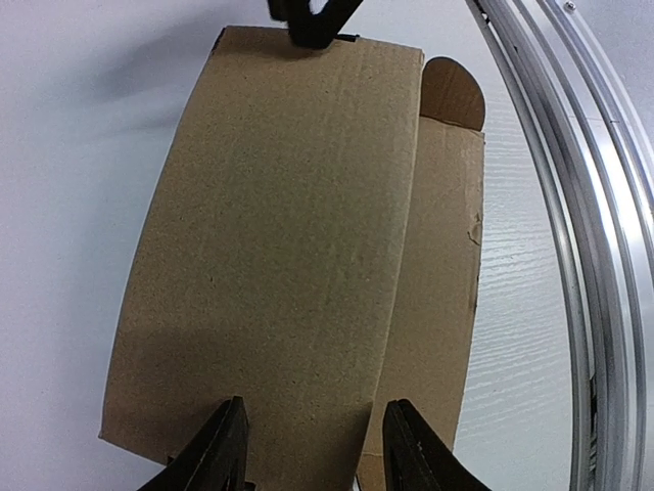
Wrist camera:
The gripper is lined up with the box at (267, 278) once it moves 2 centimetres to the left and 3 centimetres up.
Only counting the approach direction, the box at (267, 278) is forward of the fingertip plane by 3 centimetres.
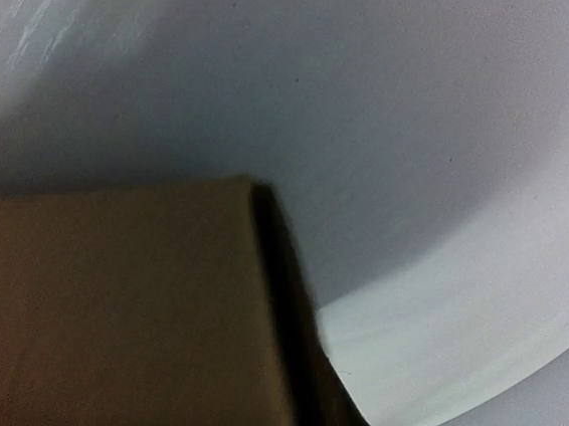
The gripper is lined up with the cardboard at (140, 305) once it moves 2 centimetres to the left and 4 centimetres up.
